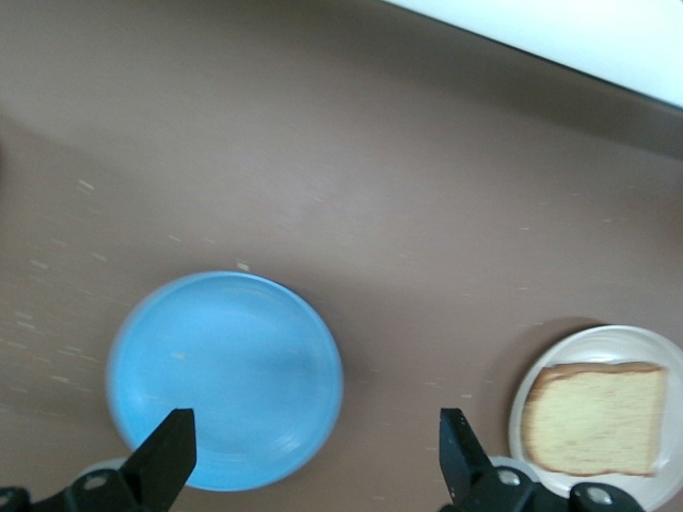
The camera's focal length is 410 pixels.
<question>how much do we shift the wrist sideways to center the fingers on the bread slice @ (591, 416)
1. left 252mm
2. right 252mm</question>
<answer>2</answer>
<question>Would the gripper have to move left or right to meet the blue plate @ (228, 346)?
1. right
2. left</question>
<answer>2</answer>
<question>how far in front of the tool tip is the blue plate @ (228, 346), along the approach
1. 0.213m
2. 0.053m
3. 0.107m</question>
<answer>1</answer>
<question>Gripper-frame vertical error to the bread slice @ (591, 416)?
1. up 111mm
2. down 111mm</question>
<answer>2</answer>
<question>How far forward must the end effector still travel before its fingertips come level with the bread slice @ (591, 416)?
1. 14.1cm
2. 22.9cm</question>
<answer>2</answer>
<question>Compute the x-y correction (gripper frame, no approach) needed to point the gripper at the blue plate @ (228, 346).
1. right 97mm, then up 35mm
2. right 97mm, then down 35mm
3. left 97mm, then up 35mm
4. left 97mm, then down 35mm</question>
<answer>4</answer>
